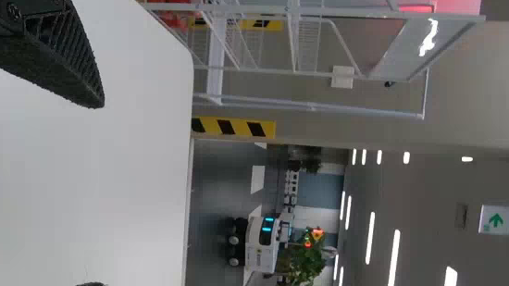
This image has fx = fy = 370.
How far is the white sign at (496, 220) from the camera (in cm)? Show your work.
Actual size ≈ 23.7 cm
Edge pixels: (495, 235), (498, 205)
Size in pixels = sqrt((498 - 495)^2 + (235 - 205)^2) = 30 px
Depth = focal length * actual size / size in pixels = 370 * 23.7 / 30 = 292.3 cm
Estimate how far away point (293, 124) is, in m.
2.161
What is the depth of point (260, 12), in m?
1.068
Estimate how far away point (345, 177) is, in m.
10.229
